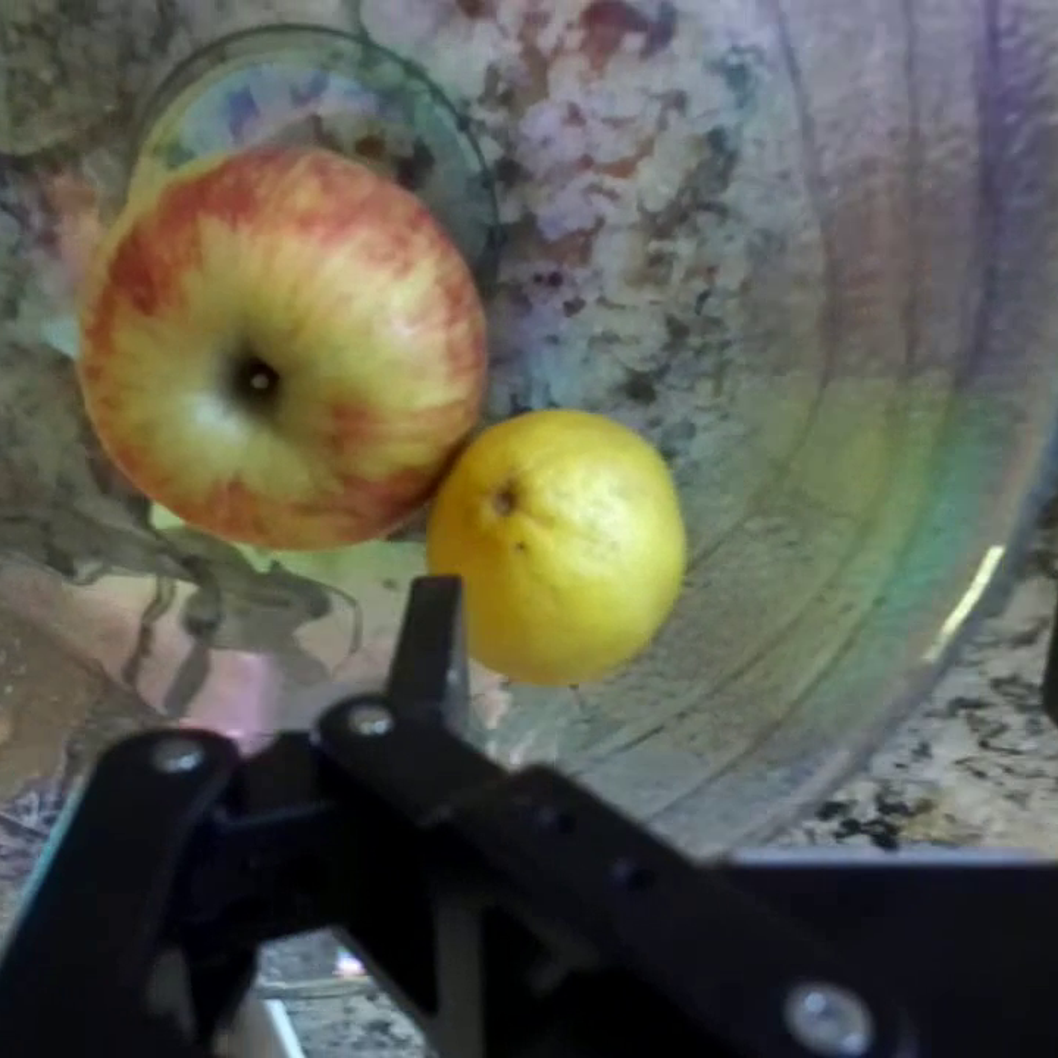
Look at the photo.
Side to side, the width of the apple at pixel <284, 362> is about 7.7 cm.
